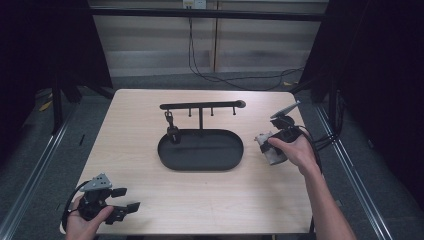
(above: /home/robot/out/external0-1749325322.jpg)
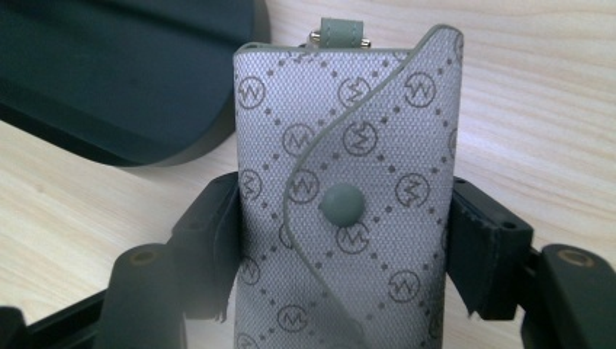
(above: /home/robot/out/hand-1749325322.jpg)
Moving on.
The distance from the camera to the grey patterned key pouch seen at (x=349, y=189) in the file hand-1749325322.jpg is 77mm.
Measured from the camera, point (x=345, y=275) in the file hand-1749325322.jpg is 81mm away.
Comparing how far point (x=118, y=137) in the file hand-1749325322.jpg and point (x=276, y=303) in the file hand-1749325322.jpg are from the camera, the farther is point (x=118, y=137) in the file hand-1749325322.jpg.
